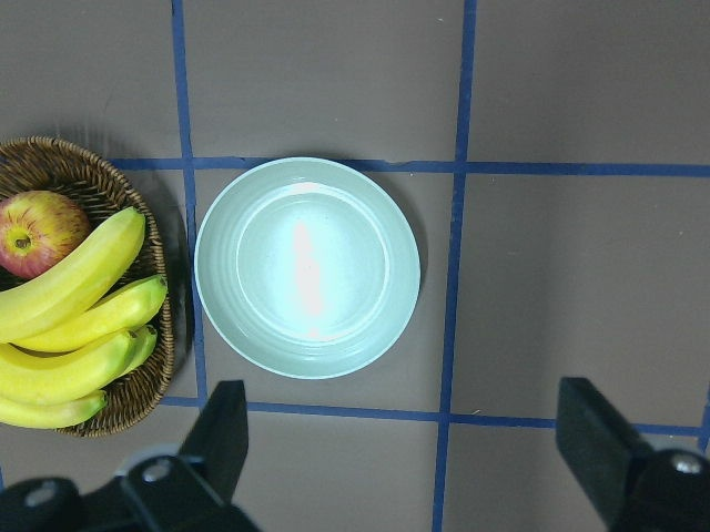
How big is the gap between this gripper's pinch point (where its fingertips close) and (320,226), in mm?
309

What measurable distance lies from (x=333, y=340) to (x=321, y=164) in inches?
6.30

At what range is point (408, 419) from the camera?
1.647 feet

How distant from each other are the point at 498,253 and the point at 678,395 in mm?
213

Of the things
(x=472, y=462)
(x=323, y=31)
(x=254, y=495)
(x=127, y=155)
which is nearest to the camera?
(x=323, y=31)

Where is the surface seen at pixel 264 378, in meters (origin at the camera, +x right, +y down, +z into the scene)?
(-0.096, 0.111, 0.505)

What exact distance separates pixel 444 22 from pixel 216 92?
0.198m

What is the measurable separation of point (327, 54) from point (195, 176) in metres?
0.157

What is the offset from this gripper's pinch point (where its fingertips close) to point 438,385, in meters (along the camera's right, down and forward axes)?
(0.059, 0.075, 0.331)

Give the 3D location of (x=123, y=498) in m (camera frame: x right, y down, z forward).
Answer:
(-0.044, 0.042, 0.094)

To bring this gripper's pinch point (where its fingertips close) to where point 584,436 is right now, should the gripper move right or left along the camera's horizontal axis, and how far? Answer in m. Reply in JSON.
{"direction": "right", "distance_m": 0.043}

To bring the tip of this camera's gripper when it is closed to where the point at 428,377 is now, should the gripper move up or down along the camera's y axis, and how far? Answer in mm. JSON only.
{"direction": "down", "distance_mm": 68}

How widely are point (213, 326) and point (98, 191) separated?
15.9 centimetres

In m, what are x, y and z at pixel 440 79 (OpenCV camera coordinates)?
(0.063, -0.152, 0.424)

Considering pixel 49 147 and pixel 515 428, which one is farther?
pixel 515 428

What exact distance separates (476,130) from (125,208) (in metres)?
0.295

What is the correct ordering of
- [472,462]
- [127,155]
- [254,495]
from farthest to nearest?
[254,495] → [472,462] → [127,155]

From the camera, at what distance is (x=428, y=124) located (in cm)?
43.3

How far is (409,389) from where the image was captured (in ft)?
1.621

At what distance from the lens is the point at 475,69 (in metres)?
0.419

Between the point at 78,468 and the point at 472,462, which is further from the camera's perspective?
the point at 78,468

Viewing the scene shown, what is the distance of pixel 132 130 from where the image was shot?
458 millimetres

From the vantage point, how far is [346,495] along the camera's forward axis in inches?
20.84

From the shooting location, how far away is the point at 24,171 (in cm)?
45.4

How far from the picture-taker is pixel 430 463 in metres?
0.511

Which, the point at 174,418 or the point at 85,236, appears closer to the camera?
the point at 85,236

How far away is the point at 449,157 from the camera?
0.438 metres
